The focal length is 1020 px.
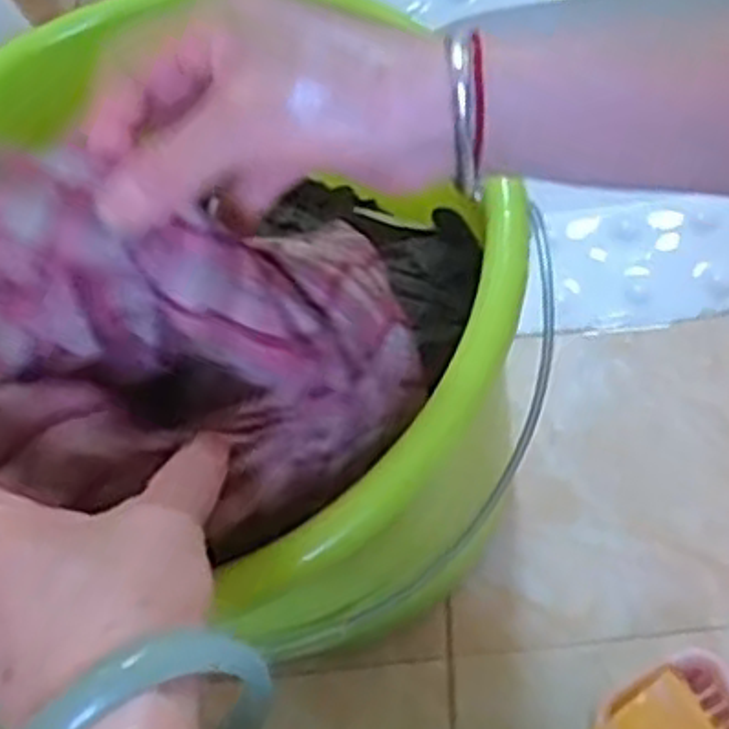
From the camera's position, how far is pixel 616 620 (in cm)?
64.4

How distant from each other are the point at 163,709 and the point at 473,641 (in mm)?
413

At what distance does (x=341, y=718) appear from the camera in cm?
66.0

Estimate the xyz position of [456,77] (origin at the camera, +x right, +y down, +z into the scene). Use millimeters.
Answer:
(28, -87, 304)

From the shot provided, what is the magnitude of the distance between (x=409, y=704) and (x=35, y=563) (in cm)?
39.7

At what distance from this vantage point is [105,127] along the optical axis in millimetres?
345

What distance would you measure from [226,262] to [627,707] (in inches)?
14.26

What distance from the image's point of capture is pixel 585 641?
644 millimetres

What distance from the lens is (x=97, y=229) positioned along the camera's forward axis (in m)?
0.345

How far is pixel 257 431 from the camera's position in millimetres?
381

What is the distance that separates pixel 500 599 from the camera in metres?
0.662

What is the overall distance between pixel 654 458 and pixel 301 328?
0.367m

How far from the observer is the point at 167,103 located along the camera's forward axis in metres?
0.357

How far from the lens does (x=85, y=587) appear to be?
29.7 cm

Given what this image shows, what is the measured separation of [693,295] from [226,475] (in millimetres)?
448

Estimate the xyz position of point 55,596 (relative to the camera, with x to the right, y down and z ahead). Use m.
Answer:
(-0.078, 0.059, 0.297)

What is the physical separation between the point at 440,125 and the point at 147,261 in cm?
11.4

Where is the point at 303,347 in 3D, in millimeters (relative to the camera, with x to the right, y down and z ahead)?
(-21, -7, 386)
